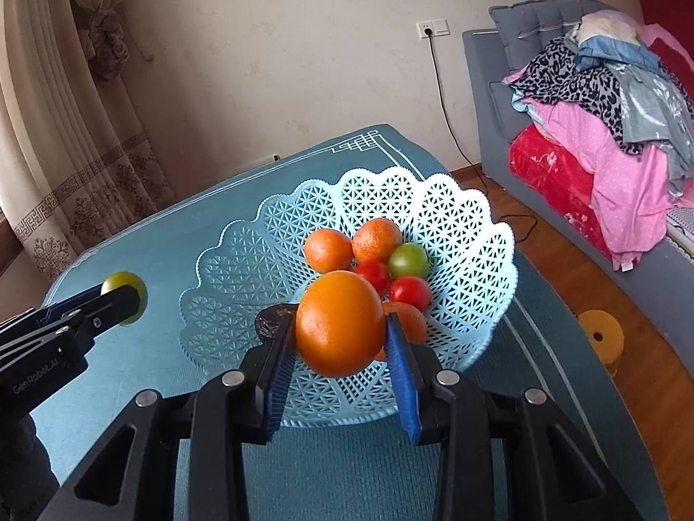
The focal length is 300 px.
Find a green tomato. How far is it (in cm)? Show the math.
Position in the image: (409, 259)
Edges: (388, 261), (428, 260)
Apparent span = sqrt((428 - 388)^2 + (261 - 260)^2) = 40 px
Physical span ≈ 2.8 cm
Depth = focal length * physical span / apparent span = 300 * 2.8 / 40 = 21.0 cm
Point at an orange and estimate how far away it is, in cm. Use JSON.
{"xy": [339, 320], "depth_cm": 10.6}
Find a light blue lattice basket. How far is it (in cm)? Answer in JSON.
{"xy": [258, 268], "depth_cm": 24.3}
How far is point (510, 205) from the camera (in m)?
1.37
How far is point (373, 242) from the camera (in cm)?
21.6
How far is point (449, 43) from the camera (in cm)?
122.9
